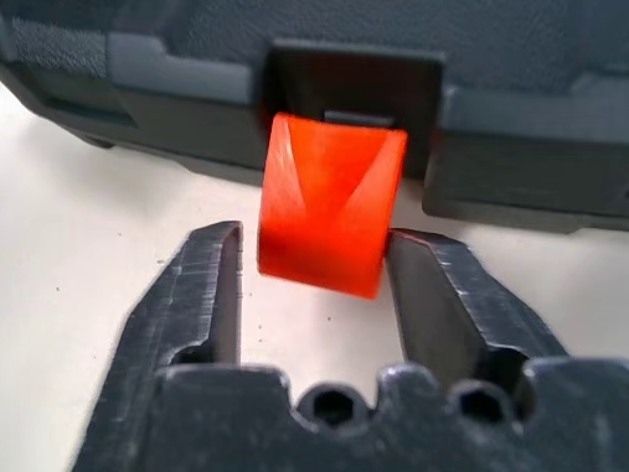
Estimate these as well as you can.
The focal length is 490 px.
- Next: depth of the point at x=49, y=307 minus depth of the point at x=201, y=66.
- 52 mm
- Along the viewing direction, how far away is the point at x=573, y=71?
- 94 mm
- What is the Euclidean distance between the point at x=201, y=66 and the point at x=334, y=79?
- 31 mm
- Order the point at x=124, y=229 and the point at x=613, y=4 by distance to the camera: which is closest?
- the point at x=613, y=4
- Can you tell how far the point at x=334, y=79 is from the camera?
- 108 mm
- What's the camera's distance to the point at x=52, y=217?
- 171 mm
